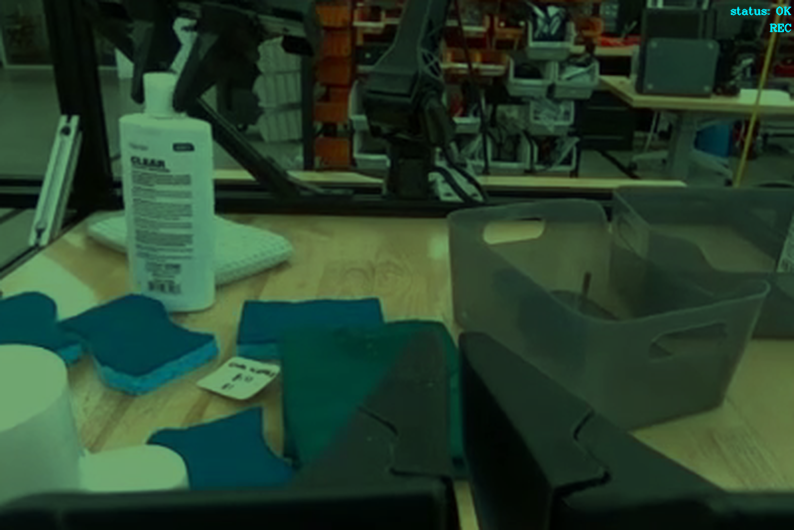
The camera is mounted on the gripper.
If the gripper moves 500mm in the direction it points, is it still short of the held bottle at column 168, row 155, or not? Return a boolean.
false
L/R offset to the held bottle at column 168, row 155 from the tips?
172mm left
